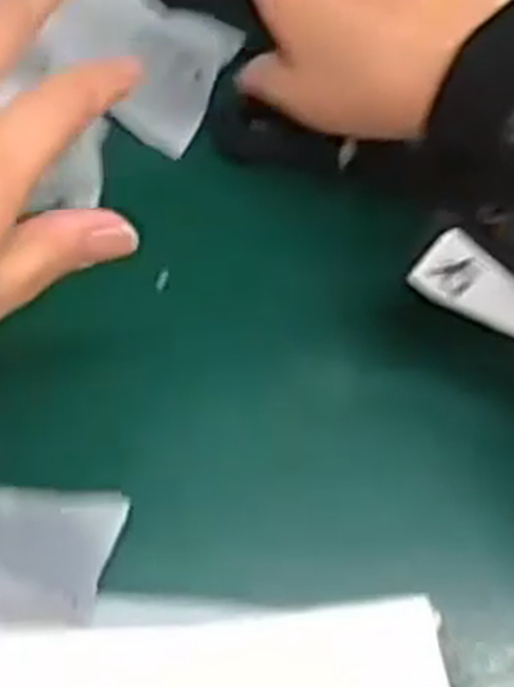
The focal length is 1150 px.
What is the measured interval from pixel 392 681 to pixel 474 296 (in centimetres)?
13.6

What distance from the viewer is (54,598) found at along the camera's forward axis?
0.407 m

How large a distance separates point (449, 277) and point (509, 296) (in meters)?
0.020

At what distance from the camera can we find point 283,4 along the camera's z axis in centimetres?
41.0

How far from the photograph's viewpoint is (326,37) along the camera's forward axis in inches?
15.41

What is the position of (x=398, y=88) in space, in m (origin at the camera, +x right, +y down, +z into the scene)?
(0.046, -0.082, 0.371)

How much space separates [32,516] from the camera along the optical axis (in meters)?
0.412

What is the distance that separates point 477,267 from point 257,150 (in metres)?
0.143

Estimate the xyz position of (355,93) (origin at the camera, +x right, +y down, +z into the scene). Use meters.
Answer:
(0.033, -0.084, 0.383)

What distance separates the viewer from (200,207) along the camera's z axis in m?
0.493

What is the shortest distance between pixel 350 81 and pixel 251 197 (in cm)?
11.8

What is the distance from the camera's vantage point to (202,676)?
417 millimetres

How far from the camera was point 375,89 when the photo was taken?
376 millimetres

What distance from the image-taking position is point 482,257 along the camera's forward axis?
37.8 centimetres

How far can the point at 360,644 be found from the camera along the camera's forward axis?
0.421 m

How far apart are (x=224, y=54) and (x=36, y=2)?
179mm

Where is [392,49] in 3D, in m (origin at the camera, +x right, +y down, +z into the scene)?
(0.044, -0.096, 0.375)
